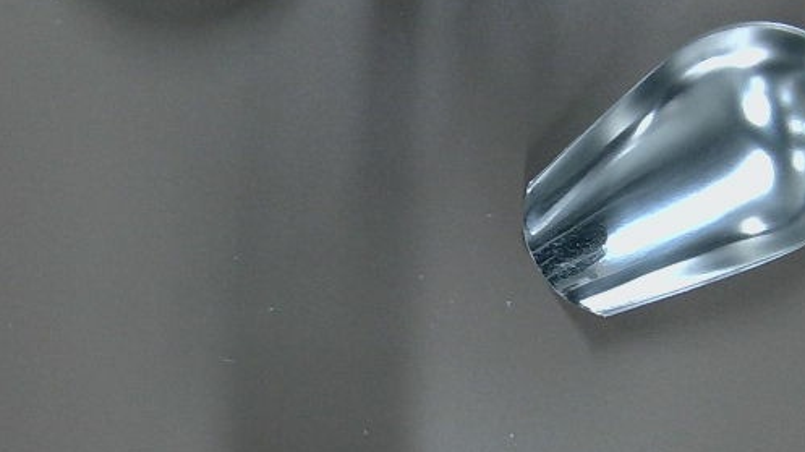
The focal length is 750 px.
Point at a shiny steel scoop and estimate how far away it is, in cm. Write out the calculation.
Pixel: (732, 157)
Opposite edges: (708, 34), (791, 250)
Apparent size = sqrt((791 - 708)**2 + (250 - 34)**2) = 231 px
Actual size ~ 10.1 cm
Distance from the camera = focal length * actual size / apparent size = 750 * 10.1 / 231 = 32.8 cm
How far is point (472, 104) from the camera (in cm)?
36.0
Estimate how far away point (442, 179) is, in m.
0.361
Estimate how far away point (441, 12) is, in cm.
36.0
